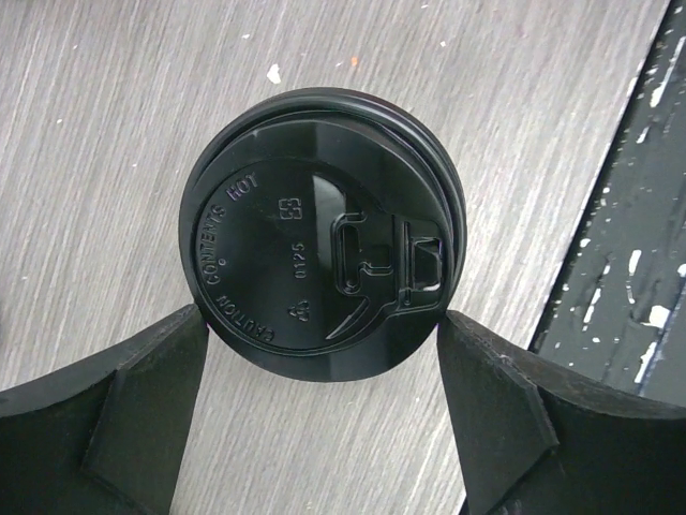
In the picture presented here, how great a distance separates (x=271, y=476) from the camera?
27.3 cm

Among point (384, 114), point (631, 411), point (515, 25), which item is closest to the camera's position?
point (631, 411)

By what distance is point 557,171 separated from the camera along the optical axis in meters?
0.26

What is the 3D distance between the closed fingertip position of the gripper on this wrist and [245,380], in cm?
14.2

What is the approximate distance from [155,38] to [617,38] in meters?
0.26

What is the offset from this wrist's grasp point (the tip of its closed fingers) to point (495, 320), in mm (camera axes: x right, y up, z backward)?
(94, -17, -117)

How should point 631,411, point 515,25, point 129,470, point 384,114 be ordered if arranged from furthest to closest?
point 515,25, point 384,114, point 129,470, point 631,411

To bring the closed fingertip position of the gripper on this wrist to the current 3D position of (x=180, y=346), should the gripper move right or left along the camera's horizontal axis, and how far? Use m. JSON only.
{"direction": "left", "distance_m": 0.036}

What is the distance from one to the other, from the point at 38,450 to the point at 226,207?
7.7 cm

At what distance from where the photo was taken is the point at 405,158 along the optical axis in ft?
0.38

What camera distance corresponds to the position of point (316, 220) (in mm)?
123

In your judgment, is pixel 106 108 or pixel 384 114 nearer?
pixel 384 114

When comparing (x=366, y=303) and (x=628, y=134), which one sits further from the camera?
(x=628, y=134)

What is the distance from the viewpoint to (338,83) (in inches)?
10.38

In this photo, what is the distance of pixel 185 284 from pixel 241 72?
5.01 inches

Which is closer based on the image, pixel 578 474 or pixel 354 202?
pixel 578 474

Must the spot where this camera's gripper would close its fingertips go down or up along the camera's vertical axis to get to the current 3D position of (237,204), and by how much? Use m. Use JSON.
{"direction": "up", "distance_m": 0.033}

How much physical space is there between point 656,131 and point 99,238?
0.32 m

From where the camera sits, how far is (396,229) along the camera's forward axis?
0.400 ft

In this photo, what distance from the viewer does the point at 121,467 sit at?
8.6 cm

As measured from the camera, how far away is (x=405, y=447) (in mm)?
271

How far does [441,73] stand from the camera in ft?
0.86

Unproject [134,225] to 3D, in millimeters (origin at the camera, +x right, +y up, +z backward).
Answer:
(-123, 19, -269)

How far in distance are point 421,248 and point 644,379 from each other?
0.711 ft

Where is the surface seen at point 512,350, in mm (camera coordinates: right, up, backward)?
(38, -21, -105)

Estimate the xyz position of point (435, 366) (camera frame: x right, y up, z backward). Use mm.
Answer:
(53, -63, -268)
